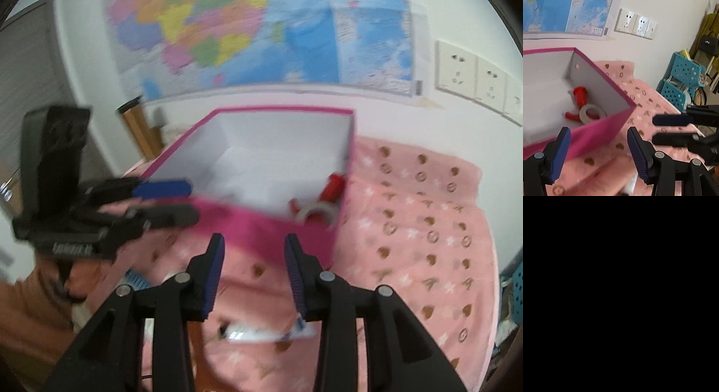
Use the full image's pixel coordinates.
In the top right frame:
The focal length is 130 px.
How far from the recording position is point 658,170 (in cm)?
7.0

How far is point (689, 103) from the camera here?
0.935 metres

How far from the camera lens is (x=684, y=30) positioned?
0.754m

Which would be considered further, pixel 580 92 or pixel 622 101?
pixel 580 92

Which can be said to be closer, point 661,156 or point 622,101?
point 661,156

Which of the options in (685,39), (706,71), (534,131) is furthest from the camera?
(706,71)

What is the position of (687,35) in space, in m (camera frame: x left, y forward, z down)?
(-0.525, 0.828, -0.458)

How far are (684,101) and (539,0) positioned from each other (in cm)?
93.6

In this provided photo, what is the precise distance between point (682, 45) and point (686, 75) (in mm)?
249

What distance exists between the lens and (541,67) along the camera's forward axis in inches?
11.50

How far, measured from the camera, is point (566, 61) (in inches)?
13.31

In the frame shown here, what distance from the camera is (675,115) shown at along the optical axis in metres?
0.168

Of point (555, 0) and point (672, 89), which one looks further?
point (672, 89)

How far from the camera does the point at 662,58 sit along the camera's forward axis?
2.512 feet

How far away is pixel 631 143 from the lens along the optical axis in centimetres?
10.9

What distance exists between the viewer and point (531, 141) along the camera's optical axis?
0.644 feet

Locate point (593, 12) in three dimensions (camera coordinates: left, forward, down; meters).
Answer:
(0.070, 0.323, -0.251)

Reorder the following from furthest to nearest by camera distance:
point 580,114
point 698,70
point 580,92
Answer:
point 698,70, point 580,92, point 580,114

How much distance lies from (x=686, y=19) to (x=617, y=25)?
1.965 feet

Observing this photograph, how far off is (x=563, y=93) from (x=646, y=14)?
438mm

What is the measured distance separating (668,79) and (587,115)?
2.581 ft

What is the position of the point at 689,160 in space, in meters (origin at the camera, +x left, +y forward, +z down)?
(-0.197, 0.304, 0.170)

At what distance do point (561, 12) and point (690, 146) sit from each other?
0.376m
